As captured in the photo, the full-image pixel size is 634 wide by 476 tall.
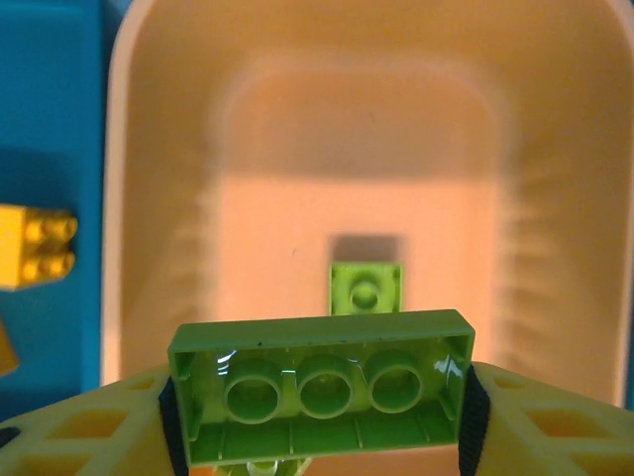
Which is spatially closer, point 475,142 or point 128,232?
point 128,232

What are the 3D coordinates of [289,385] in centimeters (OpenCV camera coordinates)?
(-0.6, 3.1, 8.3)

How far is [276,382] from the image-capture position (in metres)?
0.080

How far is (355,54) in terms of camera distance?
163 mm

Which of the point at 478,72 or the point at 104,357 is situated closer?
the point at 104,357

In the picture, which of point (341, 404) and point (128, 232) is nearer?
point (341, 404)

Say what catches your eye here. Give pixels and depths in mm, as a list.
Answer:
- long green lego [319, 389]: 84 mm
- orange-yellow container [158, 118]: 135 mm
- small green lego [366, 289]: 168 mm

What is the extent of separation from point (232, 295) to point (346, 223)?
0.204ft

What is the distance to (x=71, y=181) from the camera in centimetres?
18.0

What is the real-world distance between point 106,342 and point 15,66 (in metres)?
0.146

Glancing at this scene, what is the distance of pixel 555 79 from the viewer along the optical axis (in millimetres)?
139

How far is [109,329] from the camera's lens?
12.0cm

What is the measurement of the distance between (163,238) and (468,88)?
144 mm

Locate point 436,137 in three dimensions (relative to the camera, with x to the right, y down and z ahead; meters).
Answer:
(0.054, -0.048, 0.176)

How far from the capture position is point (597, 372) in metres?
0.124

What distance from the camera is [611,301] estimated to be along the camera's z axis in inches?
4.80

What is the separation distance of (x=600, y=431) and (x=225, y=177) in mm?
156

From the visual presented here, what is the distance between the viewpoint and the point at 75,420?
6.8 cm
